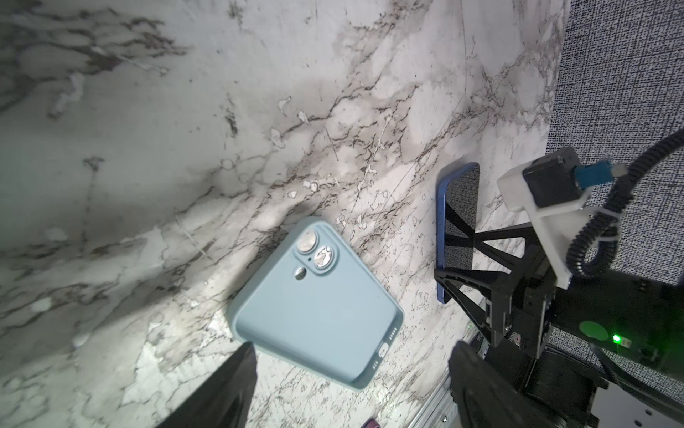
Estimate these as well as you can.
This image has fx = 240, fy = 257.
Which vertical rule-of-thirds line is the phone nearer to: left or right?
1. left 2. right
2. right
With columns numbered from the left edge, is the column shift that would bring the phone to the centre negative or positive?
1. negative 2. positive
1. negative
